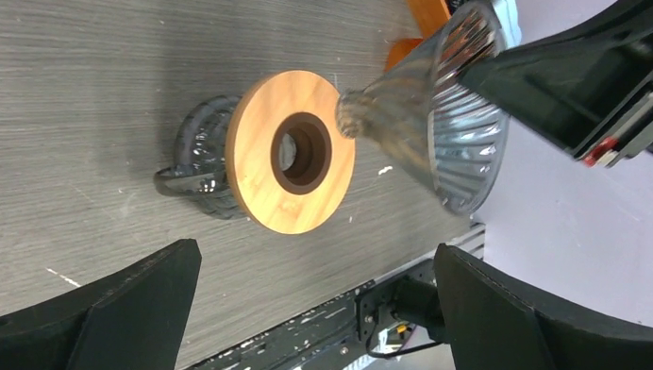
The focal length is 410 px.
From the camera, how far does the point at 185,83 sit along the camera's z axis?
0.344 m

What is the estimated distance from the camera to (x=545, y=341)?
0.246 feet

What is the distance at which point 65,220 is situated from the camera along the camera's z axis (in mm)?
288

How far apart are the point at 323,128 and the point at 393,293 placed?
36.0 cm

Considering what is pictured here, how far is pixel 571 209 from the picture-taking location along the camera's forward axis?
0.727 m

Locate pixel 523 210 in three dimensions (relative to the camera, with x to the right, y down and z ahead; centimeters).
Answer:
(37.7, 4.8, 78.4)

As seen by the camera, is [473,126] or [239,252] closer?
[473,126]

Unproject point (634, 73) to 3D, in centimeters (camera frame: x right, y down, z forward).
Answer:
(16.4, -5.9, 22.0)

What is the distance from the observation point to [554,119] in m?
0.244

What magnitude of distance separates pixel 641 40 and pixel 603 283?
64.0 centimetres

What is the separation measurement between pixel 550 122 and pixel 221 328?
0.333m

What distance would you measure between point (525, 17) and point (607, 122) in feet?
1.971

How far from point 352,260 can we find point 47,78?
0.383m

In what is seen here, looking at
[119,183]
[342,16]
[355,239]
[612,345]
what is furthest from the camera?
[355,239]

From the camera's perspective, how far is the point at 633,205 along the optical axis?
0.662 metres

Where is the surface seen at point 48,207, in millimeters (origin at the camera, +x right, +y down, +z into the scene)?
(-195, 15, 280)

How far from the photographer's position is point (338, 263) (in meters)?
0.514

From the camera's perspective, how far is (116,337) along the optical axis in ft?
0.287

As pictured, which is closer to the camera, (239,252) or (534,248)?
(239,252)

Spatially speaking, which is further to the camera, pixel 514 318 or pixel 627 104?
pixel 627 104

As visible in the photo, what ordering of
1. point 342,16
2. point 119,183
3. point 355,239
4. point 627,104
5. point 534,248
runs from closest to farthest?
point 627,104
point 119,183
point 342,16
point 355,239
point 534,248

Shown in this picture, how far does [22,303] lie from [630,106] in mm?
397

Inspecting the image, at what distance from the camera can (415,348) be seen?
2.054ft
